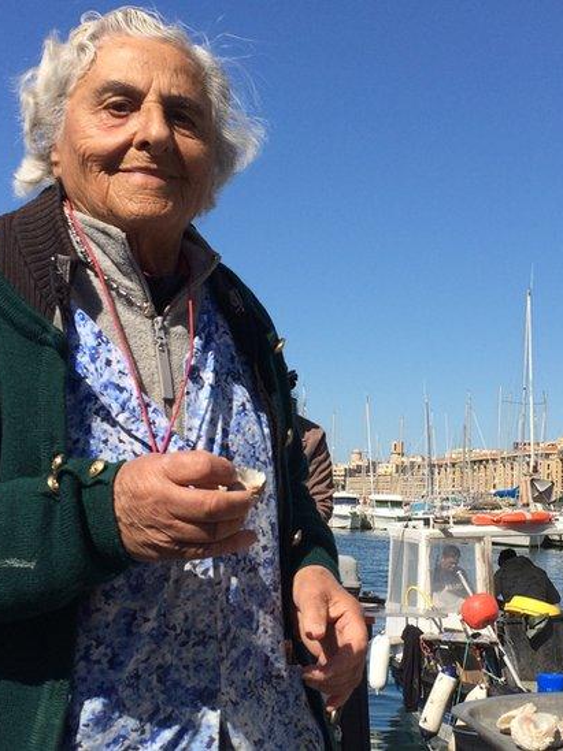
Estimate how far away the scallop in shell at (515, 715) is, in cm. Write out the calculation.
Opposite edges: (500, 732), (531, 702)
True size ≈ 8.8 cm
Size in pixels = √((531 − 500)² + (732 − 702)²) = 43 px
Focal length ≈ 970 px
Distance from the camera = focal length × true size ÷ size in pixels = 970 × 8.8 ÷ 43 = 198.5 cm
